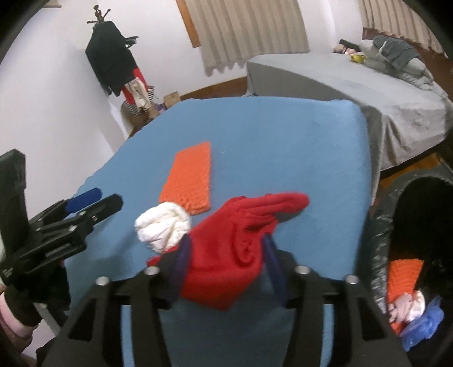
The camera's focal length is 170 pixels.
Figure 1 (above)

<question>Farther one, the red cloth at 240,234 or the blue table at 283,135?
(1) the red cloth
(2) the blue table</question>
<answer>(2) the blue table</answer>
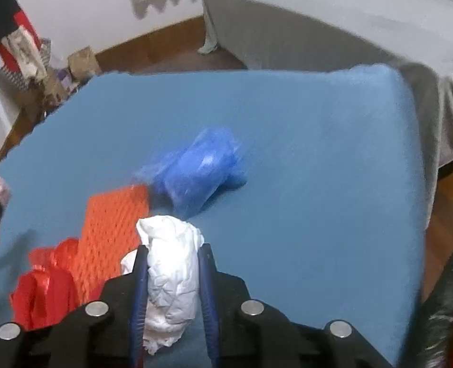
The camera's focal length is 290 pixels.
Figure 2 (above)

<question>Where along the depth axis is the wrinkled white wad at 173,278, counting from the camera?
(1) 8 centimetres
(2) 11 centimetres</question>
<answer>(2) 11 centimetres</answer>
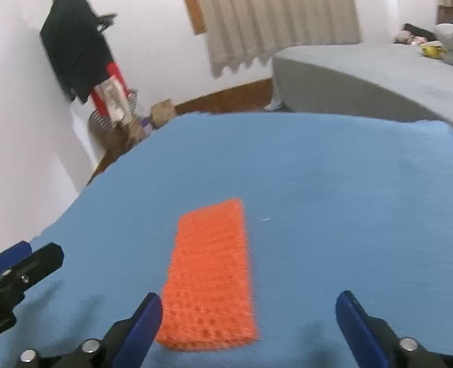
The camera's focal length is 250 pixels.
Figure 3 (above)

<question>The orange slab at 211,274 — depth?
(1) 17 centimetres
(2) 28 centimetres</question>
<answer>(1) 17 centimetres</answer>
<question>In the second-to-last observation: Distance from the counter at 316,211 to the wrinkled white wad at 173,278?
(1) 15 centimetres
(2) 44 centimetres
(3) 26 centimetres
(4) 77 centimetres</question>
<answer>(1) 15 centimetres</answer>
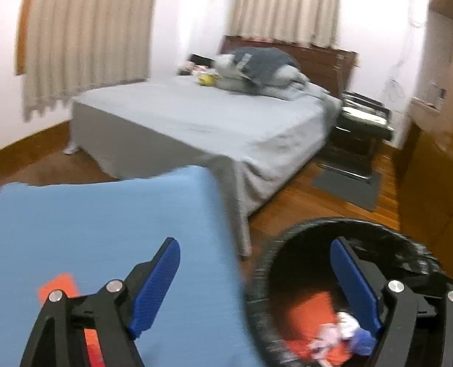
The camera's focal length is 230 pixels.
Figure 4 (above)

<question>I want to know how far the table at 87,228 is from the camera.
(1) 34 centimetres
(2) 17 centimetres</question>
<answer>(1) 34 centimetres</answer>
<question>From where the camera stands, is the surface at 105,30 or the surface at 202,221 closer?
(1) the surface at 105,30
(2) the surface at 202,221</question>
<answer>(2) the surface at 202,221</answer>
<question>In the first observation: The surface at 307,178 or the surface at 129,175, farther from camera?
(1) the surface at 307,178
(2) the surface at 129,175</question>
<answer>(2) the surface at 129,175</answer>
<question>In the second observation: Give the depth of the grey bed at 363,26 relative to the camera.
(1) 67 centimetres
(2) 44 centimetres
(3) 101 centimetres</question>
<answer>(1) 67 centimetres</answer>
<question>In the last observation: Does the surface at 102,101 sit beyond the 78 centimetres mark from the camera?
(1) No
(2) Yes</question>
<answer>(2) Yes</answer>
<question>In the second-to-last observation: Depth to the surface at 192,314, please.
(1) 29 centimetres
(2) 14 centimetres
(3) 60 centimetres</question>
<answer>(2) 14 centimetres</answer>
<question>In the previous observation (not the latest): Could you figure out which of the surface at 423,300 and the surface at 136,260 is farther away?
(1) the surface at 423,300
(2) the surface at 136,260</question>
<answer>(2) the surface at 136,260</answer>
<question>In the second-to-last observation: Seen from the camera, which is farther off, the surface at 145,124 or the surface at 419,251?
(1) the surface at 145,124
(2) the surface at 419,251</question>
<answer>(1) the surface at 145,124</answer>
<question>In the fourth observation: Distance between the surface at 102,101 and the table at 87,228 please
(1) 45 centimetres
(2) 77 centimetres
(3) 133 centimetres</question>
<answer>(3) 133 centimetres</answer>
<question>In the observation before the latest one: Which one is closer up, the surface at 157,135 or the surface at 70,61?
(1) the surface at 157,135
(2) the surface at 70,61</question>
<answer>(1) the surface at 157,135</answer>
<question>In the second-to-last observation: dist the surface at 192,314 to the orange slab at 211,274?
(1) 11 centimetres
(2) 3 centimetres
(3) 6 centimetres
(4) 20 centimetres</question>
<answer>(2) 3 centimetres</answer>
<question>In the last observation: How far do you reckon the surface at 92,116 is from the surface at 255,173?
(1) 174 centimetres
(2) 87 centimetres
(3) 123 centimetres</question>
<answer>(3) 123 centimetres</answer>
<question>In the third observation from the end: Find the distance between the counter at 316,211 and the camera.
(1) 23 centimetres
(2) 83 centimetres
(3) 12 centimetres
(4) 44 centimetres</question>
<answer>(1) 23 centimetres</answer>
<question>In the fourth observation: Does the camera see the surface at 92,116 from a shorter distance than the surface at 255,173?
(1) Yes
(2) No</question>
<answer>(2) No</answer>
